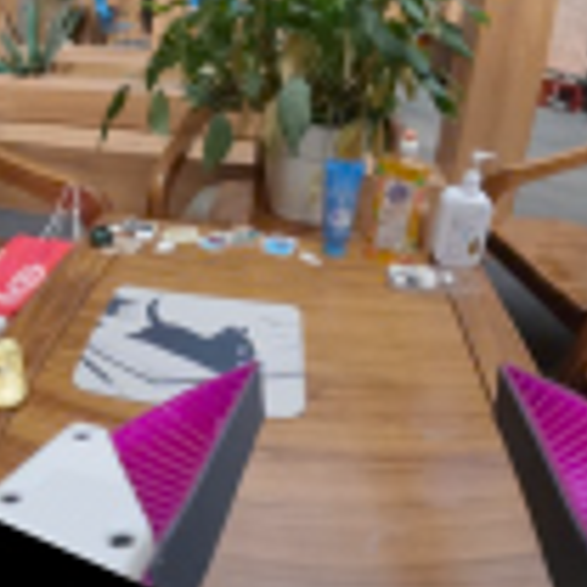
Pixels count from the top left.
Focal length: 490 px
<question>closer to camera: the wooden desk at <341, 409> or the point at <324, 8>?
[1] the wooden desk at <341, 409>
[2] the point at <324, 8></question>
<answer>1</answer>
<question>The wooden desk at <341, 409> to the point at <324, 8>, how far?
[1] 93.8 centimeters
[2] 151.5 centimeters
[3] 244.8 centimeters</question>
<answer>1</answer>
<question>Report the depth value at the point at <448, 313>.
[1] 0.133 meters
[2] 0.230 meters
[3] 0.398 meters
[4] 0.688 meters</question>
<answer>4</answer>
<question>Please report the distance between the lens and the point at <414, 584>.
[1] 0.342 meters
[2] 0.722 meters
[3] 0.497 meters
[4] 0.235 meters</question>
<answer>1</answer>
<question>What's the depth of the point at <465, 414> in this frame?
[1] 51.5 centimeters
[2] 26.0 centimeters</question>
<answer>1</answer>
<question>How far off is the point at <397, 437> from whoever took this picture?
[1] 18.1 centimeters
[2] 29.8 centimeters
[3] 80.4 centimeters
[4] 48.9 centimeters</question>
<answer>4</answer>
